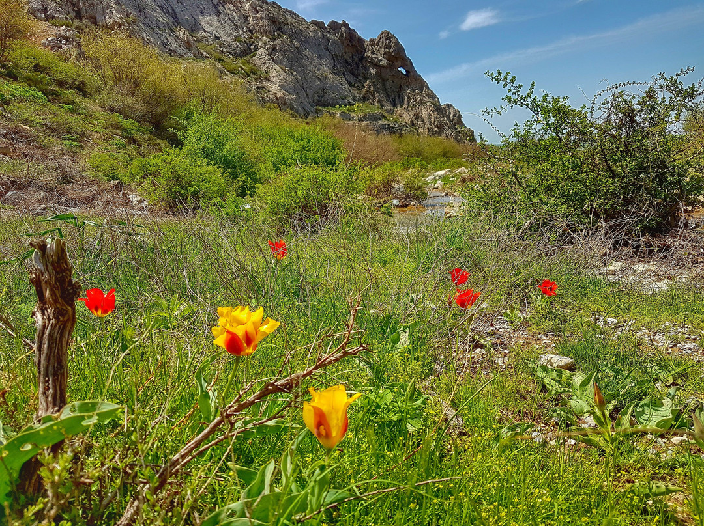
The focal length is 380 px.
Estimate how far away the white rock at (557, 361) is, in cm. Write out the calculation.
Edge pixels: (539, 359), (574, 364)
Real span ≈ 17.9 cm
Span in pixels = √((574 − 539)² + (364 − 359)²) = 35 px
Distance from the camera = focal length × real span ÷ span in pixels = 380 × 17.9 ÷ 35 = 194.3 cm
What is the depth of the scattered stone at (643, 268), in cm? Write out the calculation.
Edge pixels: (631, 269), (656, 266)
Real span ≈ 26.2 cm
Span in pixels = √((656 − 631)² + (269 − 266)²) = 25 px
Distance from the camera = focal length × real span ÷ span in pixels = 380 × 26.2 ÷ 25 = 398.2 cm
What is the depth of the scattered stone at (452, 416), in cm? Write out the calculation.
Edge pixels: (441, 399), (454, 433)
Real span ≈ 13.0 cm
Span in pixels = √((454 − 441)² + (433 − 399)²) = 36 px
Distance from the camera = focal length × real span ÷ span in pixels = 380 × 13.0 ÷ 36 = 137.2 cm
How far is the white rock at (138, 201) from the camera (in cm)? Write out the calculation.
Edge pixels: (128, 195), (145, 206)
Real span ≈ 34.9 cm
Span in pixels = √((145 − 128)² + (206 − 195)²) = 20 px
Distance from the camera = focal length × real span ÷ span in pixels = 380 × 34.9 ÷ 20 = 663.1 cm
